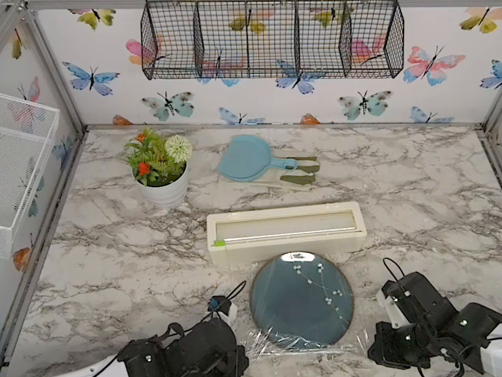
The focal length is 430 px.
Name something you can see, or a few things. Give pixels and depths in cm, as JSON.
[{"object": "cream plastic wrap dispenser", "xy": [249, 234], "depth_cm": 93.3}]
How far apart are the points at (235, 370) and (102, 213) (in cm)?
53.7
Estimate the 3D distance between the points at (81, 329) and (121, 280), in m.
0.120
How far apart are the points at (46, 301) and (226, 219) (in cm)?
41.5
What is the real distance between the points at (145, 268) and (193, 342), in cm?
37.8
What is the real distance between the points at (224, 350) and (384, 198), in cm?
60.9
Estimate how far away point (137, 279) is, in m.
0.941
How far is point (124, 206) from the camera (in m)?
1.066
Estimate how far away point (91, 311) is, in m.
0.898
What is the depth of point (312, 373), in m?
0.823
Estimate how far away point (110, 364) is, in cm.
55.8
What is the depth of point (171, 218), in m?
1.041
